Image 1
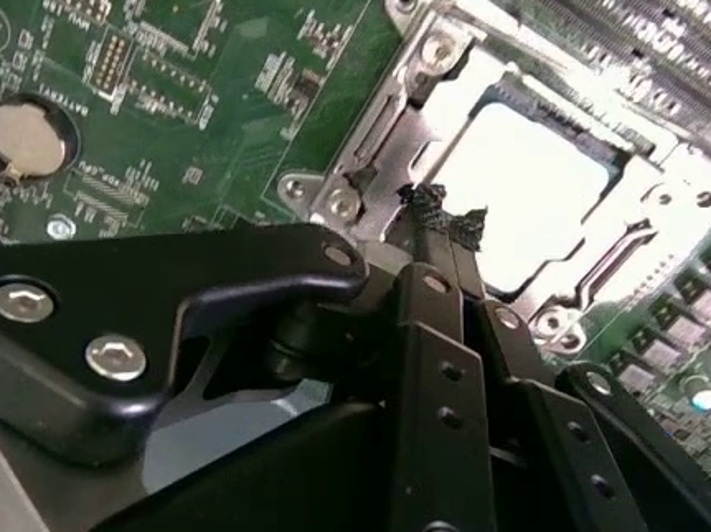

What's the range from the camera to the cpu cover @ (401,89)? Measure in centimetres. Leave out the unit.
15.7
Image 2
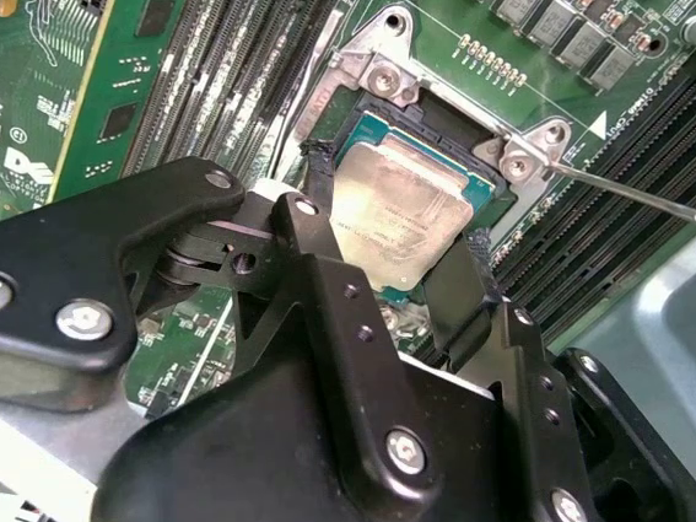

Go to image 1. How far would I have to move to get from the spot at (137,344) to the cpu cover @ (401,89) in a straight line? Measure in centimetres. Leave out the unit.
10.3
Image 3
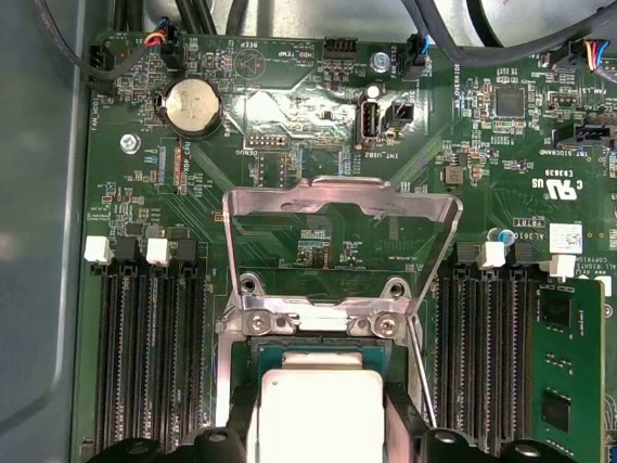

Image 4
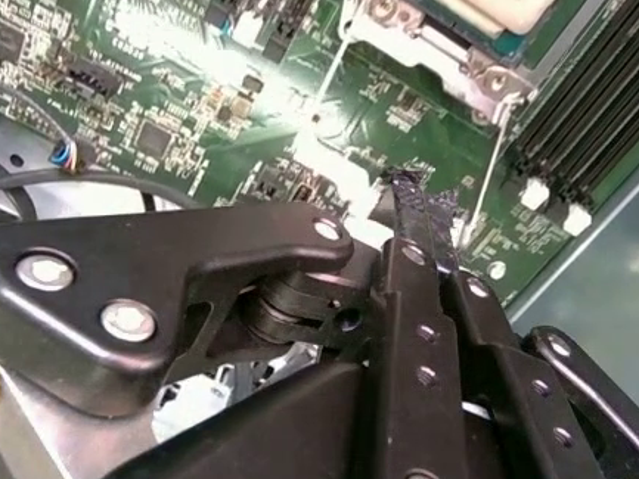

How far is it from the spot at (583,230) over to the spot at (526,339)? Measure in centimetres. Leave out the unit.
12.9
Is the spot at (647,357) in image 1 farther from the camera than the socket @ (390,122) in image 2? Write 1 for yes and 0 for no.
1
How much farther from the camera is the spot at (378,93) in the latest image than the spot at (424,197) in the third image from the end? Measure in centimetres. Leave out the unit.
7.0
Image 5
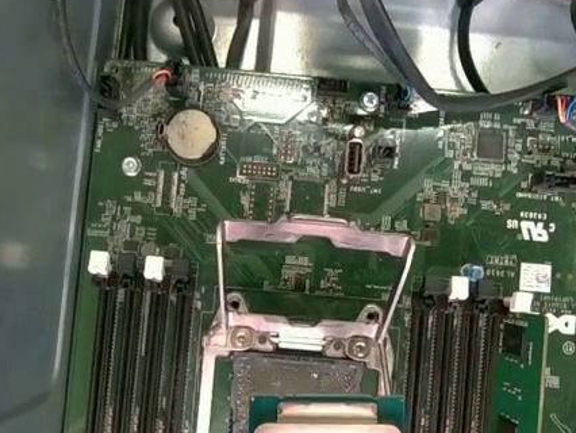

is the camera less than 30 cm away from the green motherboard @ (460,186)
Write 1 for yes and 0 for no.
1
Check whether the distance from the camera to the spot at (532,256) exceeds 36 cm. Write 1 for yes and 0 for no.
0
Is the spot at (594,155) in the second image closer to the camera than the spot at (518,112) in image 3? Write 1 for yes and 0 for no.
1
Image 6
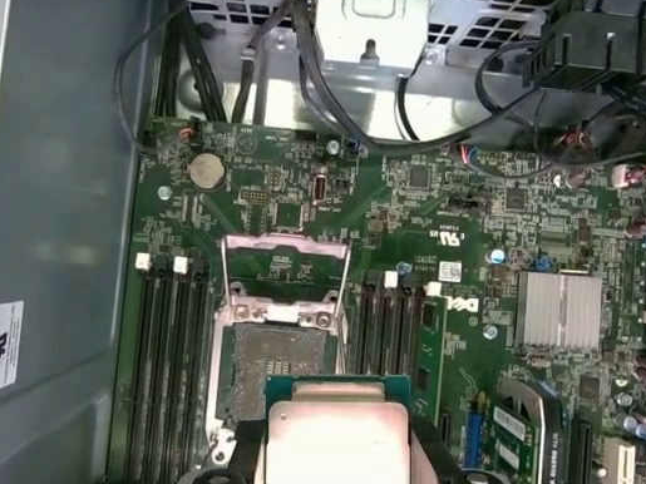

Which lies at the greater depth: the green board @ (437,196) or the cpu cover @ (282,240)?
green board
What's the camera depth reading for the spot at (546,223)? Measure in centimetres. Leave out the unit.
29.6
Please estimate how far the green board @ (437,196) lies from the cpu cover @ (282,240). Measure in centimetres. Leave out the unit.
10.9
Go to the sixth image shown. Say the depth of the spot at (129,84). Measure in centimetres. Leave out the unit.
26.3
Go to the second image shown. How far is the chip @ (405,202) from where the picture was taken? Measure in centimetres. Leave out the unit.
14.3
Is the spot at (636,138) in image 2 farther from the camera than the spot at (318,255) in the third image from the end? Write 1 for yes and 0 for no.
1
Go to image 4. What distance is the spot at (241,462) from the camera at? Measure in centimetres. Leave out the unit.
6.3
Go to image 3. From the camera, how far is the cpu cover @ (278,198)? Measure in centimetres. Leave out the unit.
16.1
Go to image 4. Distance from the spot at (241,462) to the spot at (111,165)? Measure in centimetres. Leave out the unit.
19.5
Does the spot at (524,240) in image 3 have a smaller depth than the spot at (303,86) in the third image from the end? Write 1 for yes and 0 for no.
1
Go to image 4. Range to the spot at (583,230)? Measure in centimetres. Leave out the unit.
23.0
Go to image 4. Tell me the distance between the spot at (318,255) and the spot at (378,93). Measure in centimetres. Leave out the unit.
11.9
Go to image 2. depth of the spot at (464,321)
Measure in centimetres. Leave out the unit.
13.1
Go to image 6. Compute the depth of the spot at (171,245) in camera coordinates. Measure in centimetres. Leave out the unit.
28.3
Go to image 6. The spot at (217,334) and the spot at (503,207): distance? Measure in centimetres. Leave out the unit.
18.1
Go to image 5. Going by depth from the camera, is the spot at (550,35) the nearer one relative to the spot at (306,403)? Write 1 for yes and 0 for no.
0
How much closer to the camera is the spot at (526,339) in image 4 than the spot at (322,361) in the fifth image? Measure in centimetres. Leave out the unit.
8.8
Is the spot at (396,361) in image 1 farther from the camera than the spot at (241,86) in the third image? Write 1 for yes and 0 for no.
0
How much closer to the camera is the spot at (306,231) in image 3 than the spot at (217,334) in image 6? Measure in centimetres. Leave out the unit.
11.7
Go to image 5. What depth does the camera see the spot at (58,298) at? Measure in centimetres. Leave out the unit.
20.3
